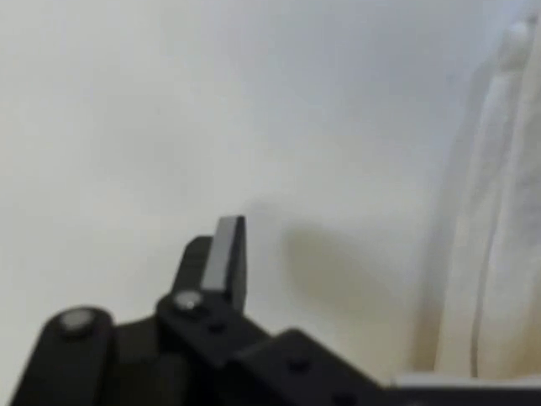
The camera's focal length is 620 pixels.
### What's the depth of pixel (280, 309) in this frame?
The camera sees pixel (280, 309) at a depth of 7.7 inches.

### Give the depth of pixel (326, 155) relative to the camera.
The image puts pixel (326, 155) at a depth of 6.8 inches.

### What is the depth value of pixel (293, 82)?
Pixel (293, 82) is at a depth of 6.5 inches.

### What's the range from the camera to pixel (242, 19)?
The camera is separated from pixel (242, 19) by 6.3 inches.

### In this photo, does pixel (176, 256) lie less than 4.2 inches from the point the shot was taken from? Return a boolean.
false

### Is pixel (517, 344) nearer than 3 inches to the camera or not? Return a boolean.
false

### depth of pixel (264, 39)
Along the camera's viewing axis, pixel (264, 39) is 6.3 inches out.

### Give me the direct distance from pixel (517, 344) to pixel (176, 256).
The segment joining pixel (517, 344) and pixel (176, 256) has a length of 4.3 inches.

